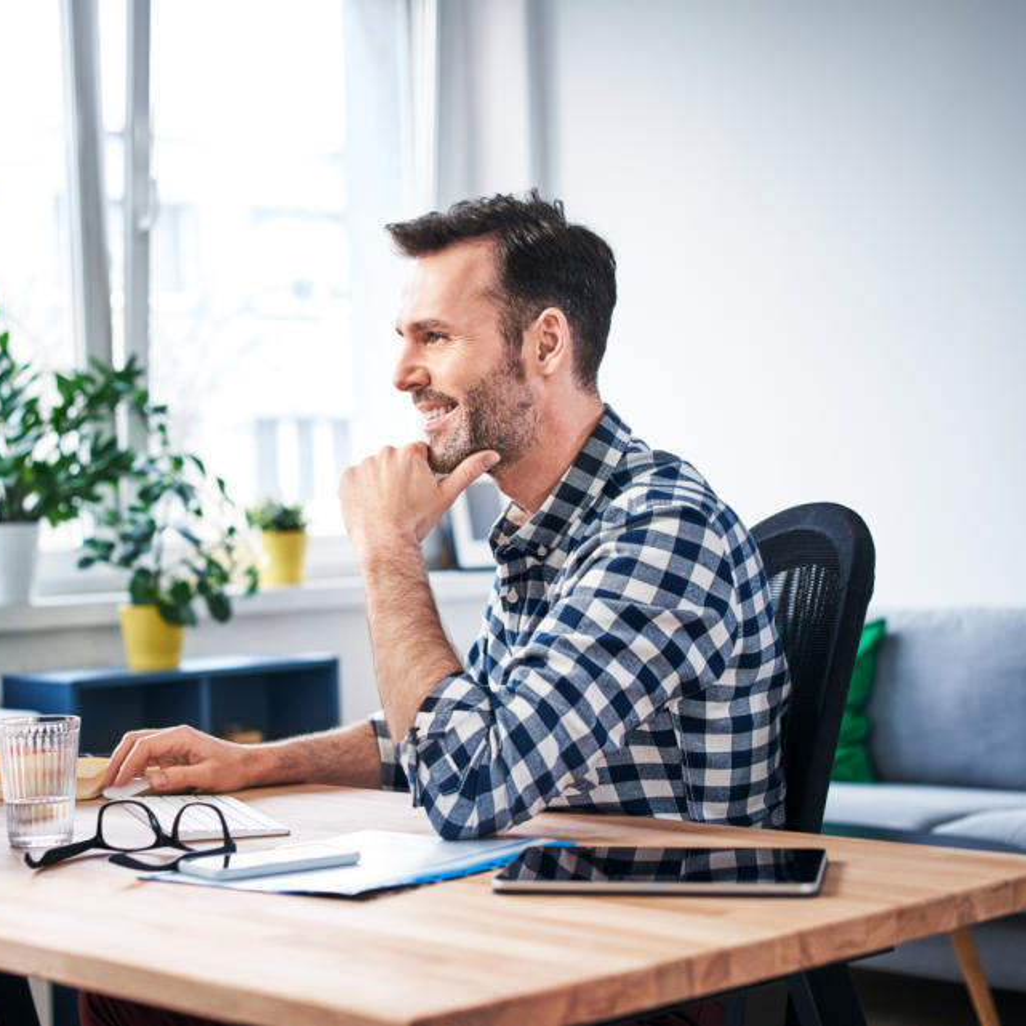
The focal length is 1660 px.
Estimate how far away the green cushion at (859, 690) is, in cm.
377.1
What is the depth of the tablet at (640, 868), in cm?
122.3
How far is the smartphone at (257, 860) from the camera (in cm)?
130.2
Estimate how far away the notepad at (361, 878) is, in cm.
129.9
